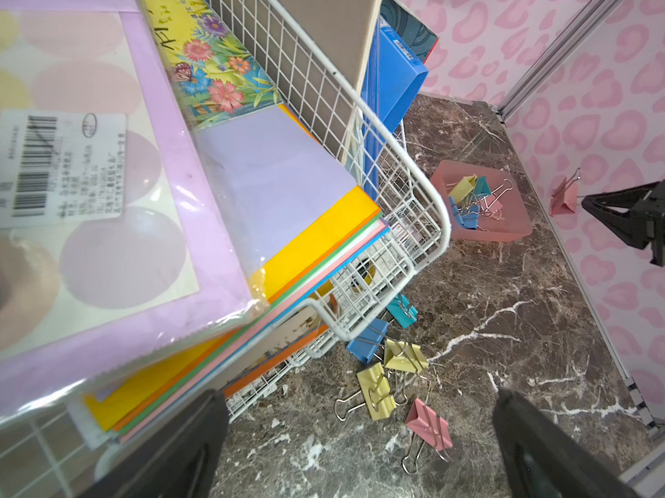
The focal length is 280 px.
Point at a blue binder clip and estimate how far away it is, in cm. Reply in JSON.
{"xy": [362, 347], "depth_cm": 34.1}
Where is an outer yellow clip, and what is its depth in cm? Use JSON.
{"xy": [376, 389], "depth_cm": 31.1}
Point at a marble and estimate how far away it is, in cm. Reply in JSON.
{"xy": [506, 328], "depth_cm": 45.0}
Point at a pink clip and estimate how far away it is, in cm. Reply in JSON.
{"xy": [430, 426], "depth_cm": 32.0}
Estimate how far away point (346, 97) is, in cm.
15.3
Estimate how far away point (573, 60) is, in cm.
63.7
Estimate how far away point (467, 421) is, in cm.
36.5
